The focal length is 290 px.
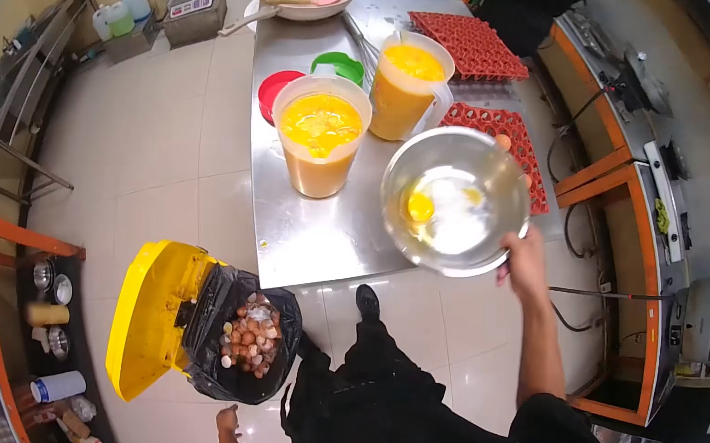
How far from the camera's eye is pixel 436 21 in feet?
2.260

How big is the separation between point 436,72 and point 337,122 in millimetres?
227

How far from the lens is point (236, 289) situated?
0.785 metres

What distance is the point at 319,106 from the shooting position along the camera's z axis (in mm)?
408

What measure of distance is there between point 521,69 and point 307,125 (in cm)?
73.2

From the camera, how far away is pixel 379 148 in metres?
0.613

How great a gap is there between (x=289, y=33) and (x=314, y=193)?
51.5cm

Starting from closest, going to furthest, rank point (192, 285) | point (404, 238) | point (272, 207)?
point (404, 238) < point (272, 207) < point (192, 285)

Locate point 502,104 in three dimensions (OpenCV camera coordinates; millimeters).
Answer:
(442, -359, 721)

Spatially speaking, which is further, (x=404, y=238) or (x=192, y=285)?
(x=192, y=285)

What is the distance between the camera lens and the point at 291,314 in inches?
31.35

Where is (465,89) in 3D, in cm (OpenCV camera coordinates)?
(31.5, -38.6, 71.2)

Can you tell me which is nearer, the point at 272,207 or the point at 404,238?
the point at 404,238

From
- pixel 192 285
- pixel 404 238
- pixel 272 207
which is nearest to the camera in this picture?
pixel 404 238

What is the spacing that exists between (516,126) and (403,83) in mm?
414

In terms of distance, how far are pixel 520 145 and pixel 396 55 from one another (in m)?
0.409

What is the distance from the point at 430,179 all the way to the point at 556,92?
9.698ft

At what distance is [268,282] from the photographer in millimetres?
511

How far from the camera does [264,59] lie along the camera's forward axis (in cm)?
64.2

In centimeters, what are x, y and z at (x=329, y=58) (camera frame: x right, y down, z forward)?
(-6.2, -39.9, 60.8)

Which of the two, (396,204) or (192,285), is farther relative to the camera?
(192,285)

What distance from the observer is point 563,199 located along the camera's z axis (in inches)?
52.19

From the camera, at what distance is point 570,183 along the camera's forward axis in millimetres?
1424
